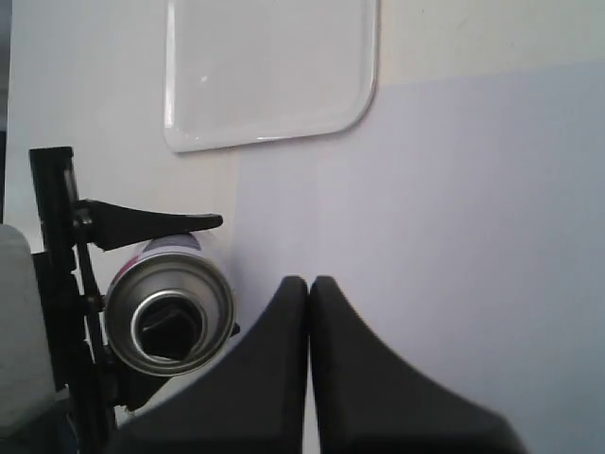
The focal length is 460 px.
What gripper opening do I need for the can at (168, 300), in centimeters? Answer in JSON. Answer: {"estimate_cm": 6.4}
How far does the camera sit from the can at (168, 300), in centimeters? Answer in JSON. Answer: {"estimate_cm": 23.4}
